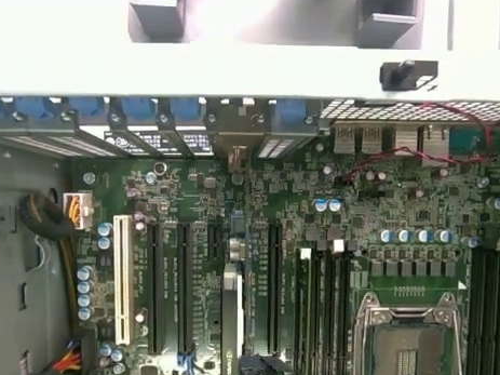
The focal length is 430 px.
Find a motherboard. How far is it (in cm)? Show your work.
Location: (320, 258)
Edge pixels: (76, 277), (473, 273)
Size in pixels = √((473 − 76)² + (277 − 273)²) = 397 px
Real size ≈ 27.4 cm
Distance from the camera = focal length × real size / size in pixels = 430 × 27.4 / 397 = 29.7 cm
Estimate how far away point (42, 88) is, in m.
0.136
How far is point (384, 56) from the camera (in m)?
0.139
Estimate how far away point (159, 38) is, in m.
0.295
